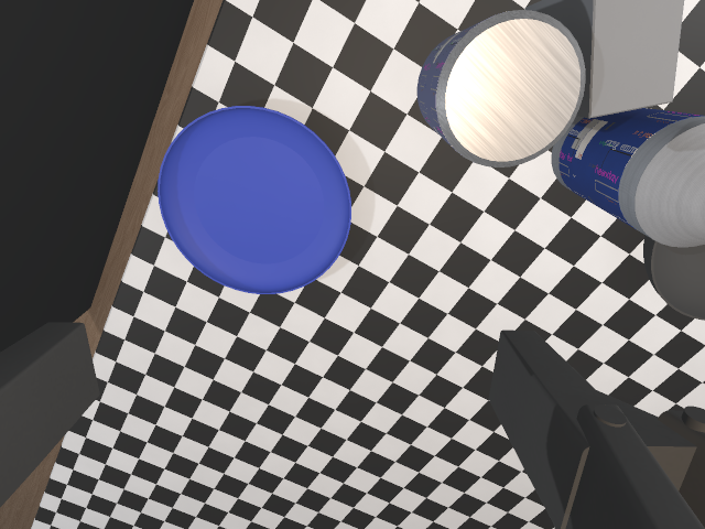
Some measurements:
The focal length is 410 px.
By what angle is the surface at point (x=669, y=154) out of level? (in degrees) 57 degrees
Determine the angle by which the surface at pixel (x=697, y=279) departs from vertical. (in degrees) 42 degrees
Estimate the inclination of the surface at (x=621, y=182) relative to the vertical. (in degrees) 1 degree
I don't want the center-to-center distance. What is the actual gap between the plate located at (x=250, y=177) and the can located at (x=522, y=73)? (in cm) 7.2 centimetres
